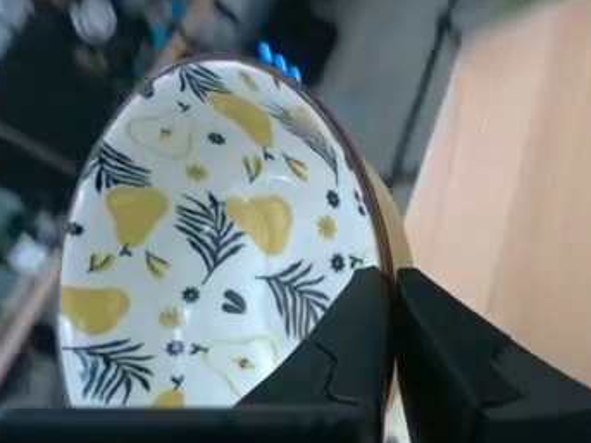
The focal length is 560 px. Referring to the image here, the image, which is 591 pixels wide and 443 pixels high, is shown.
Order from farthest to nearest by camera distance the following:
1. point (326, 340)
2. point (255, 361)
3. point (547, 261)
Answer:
point (547, 261), point (255, 361), point (326, 340)

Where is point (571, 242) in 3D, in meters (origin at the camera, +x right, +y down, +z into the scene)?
(0.140, 0.011, 0.273)

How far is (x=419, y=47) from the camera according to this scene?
2.449 meters

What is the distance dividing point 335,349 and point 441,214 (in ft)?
1.020

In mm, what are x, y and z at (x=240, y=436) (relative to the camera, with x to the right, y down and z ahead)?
(-3, 14, 36)

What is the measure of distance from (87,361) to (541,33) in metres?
0.347

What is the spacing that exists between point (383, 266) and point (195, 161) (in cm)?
9.2

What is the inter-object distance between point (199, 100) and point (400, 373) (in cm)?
10.7

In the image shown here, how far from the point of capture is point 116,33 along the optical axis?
10.747 ft

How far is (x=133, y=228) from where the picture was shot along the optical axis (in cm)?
19.2

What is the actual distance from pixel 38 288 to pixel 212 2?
1914 mm

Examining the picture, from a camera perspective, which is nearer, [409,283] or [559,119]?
[409,283]

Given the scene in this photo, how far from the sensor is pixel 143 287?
0.193m

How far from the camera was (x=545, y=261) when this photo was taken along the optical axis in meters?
0.281

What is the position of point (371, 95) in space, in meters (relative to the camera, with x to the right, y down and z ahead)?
(0.359, -0.591, 2.585)

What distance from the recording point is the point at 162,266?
7.59 inches

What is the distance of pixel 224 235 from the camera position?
0.185m

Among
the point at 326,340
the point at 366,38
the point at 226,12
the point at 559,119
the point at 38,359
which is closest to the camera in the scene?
the point at 326,340

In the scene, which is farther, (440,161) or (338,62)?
(338,62)

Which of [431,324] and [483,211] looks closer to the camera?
[431,324]

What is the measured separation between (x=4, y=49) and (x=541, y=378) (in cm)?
358.1

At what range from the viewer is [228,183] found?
0.179 meters

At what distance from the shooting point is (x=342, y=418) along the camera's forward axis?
3.5 centimetres
